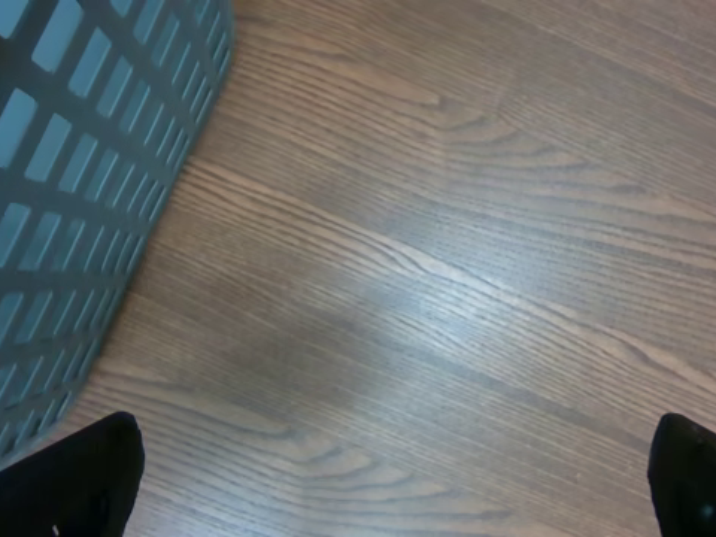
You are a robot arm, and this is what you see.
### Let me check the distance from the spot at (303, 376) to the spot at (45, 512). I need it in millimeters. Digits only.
297

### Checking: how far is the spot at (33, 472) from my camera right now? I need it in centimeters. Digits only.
7.3

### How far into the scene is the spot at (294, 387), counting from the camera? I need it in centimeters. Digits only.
36.8

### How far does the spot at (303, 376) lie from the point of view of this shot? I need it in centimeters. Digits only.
36.8

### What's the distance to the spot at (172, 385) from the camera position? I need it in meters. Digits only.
0.366

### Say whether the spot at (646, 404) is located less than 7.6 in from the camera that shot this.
Nope.

